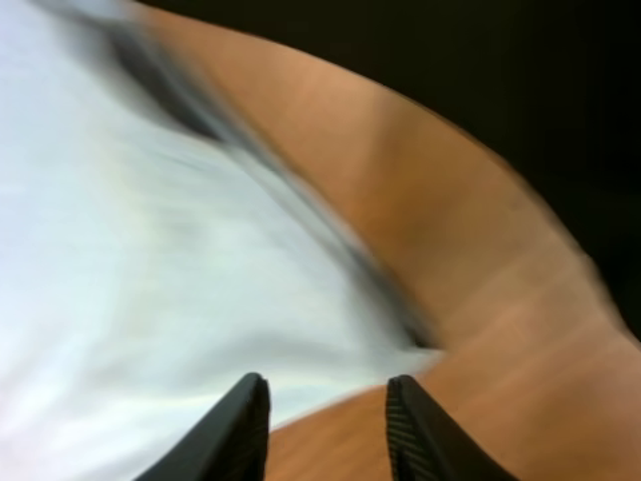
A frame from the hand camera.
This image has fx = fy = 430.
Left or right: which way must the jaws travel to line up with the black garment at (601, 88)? right
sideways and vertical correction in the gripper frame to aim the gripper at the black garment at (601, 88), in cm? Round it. right 7 and up 6
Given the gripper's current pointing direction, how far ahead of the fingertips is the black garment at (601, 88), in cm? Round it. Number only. 4
